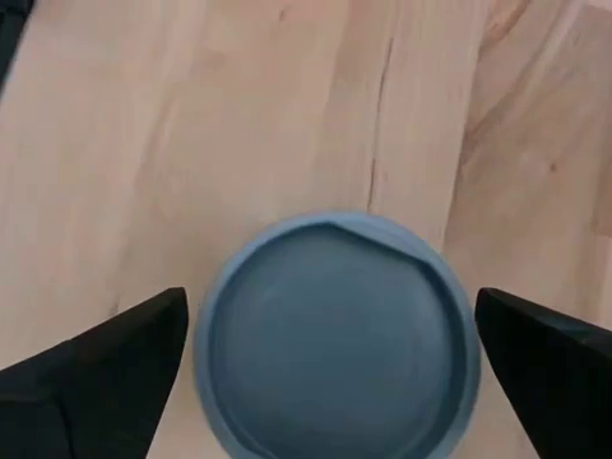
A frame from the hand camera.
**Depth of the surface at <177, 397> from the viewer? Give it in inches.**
4.7 in.

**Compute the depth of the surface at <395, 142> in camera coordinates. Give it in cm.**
13.4 cm.

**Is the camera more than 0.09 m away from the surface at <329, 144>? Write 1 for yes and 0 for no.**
1

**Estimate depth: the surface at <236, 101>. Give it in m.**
0.133 m.

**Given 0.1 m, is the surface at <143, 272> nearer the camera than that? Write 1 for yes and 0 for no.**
0

